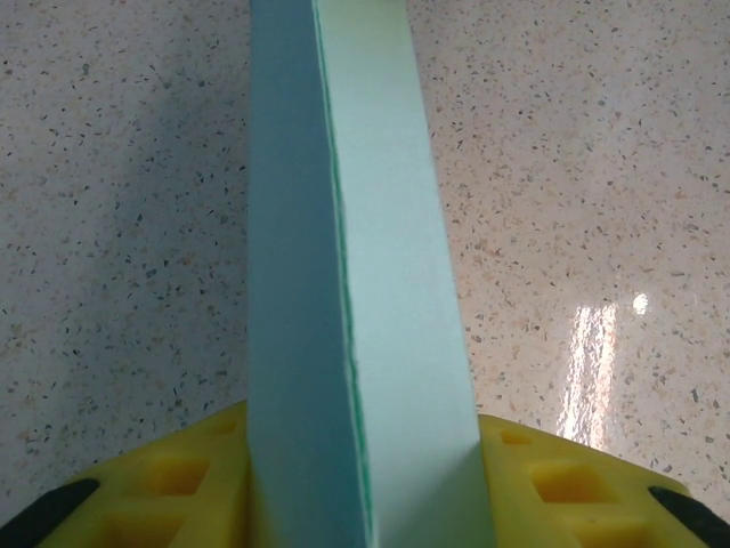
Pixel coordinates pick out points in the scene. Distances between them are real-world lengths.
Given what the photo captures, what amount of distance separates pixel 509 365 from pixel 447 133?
0.116m

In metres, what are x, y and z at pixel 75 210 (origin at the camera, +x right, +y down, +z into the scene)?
(-0.136, -0.029, 0.206)

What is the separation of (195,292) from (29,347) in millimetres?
73

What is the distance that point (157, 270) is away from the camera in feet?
0.653

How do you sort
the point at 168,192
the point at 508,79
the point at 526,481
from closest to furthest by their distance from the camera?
1. the point at 526,481
2. the point at 168,192
3. the point at 508,79

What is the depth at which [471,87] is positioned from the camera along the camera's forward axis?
231mm

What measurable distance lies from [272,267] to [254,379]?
2.0 centimetres

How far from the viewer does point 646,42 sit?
9.49 inches

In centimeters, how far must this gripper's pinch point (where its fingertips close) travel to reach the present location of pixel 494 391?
11.0

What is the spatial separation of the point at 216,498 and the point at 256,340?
0.026 m

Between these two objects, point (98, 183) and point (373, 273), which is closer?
point (373, 273)

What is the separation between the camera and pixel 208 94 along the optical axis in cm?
22.6

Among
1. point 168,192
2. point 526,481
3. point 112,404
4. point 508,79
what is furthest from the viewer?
point 508,79

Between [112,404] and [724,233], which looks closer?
[112,404]

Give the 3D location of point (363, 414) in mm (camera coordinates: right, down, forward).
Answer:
(0, 20, 63)

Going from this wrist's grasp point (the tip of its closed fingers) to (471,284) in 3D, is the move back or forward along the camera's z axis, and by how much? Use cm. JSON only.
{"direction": "forward", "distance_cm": 10.8}

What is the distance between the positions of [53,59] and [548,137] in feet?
0.850

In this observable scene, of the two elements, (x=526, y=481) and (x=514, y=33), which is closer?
(x=526, y=481)

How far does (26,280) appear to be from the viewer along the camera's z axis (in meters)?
0.196

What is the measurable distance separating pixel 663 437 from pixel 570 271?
7.8 centimetres

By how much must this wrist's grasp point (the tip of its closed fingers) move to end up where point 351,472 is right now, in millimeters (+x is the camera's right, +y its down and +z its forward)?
(-3, -7, -33)

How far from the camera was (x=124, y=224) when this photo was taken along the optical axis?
0.672 feet

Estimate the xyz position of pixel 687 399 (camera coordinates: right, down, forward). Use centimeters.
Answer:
(13.8, 5.4, 18.8)

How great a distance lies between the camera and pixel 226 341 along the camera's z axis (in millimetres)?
191

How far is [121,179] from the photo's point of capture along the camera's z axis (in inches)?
8.32

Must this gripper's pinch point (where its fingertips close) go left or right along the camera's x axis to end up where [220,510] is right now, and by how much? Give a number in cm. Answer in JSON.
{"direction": "left", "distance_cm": 2.0}

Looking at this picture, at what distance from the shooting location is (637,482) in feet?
0.205
